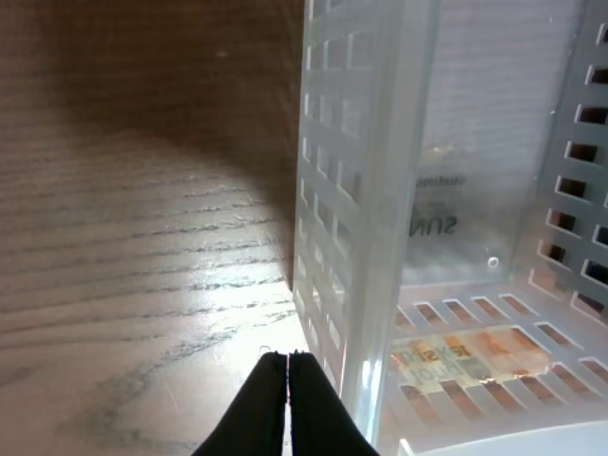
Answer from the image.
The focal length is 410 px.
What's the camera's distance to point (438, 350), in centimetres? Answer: Around 15.8 cm.
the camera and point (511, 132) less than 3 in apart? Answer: No.
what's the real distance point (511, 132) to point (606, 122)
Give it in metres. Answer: Around 0.030 m.
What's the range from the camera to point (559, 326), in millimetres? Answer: Around 165 mm.
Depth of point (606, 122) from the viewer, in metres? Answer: Around 0.150 m.
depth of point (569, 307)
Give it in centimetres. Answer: Around 16.8 cm.
